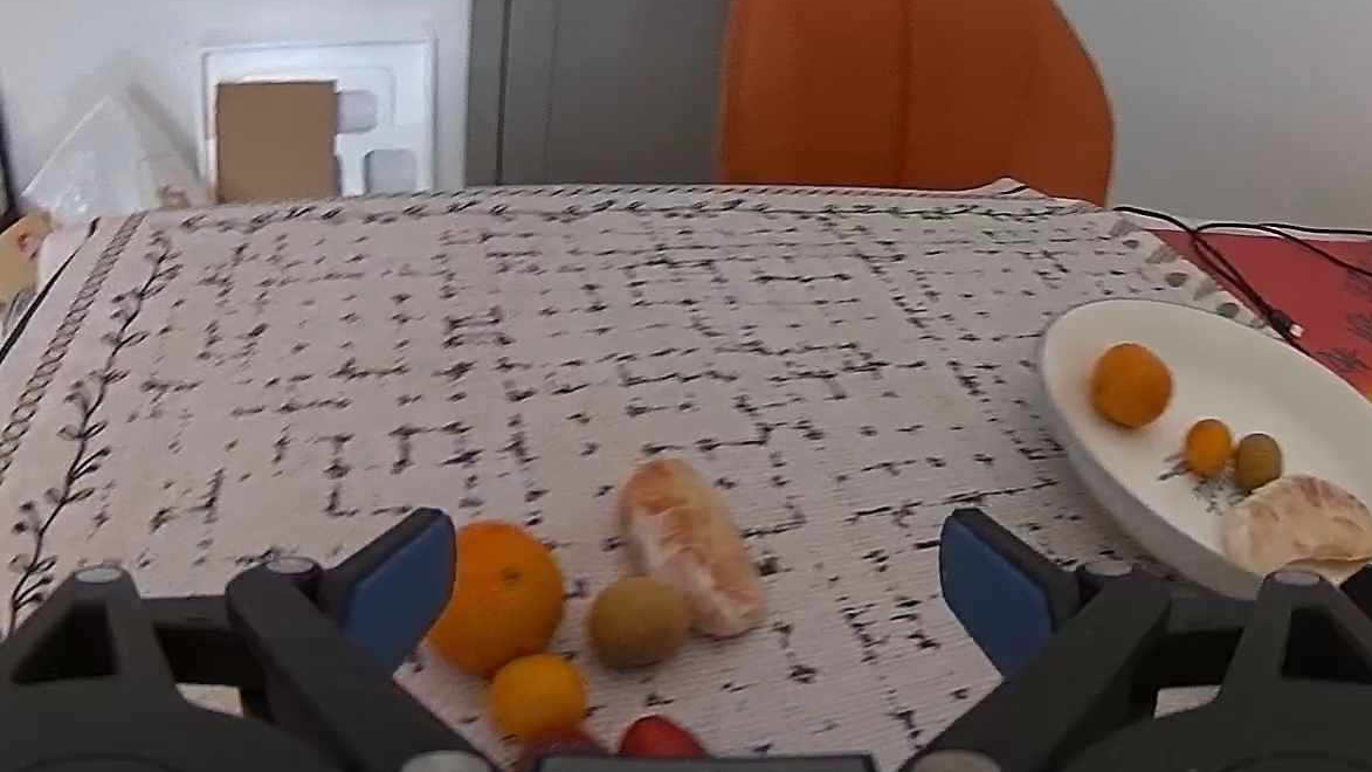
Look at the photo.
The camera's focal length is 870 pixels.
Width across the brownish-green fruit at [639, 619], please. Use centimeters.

2.8 centimeters

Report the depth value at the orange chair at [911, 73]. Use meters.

0.857 meters

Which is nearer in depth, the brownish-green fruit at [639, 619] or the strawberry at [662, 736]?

The strawberry

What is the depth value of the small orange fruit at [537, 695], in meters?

0.198 meters

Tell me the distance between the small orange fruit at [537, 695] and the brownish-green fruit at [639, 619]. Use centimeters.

3.9 centimeters

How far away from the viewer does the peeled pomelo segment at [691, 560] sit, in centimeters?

24.7 centimeters

